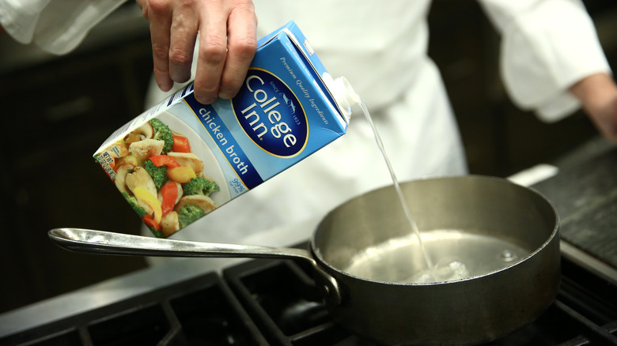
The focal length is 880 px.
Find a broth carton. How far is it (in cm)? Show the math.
Position in the image: (227, 135)
Endpoints: (120, 192), (343, 78)
Apparent size = √((343 − 120)² + (192 − 78)²) = 250 px
Real size ≈ 21.3 cm
Distance = focal length × real size / apparent size = 880 × 21.3 / 250 = 75.0 cm
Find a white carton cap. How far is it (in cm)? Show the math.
Position in the image: (342, 93)
Endpoints: (327, 72), (351, 111)
Apparent size = √((351 − 327)² + (111 − 72)²) = 46 px
Real size ≈ 4.0 cm
Distance = focal length × real size / apparent size = 880 × 4.0 / 46 = 76.5 cm
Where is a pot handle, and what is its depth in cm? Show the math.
Position in the image: (183, 250)
Endpoints: (47, 233), (337, 283)
Apparent size = √((337 − 47)² + (283 − 233)²) = 294 px
Real size ≈ 23.9 cm
Distance = focal length × real size / apparent size = 880 × 23.9 / 294 = 71.5 cm
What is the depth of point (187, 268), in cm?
90.0
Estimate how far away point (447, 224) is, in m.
0.907
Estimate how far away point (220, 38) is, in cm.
73.8
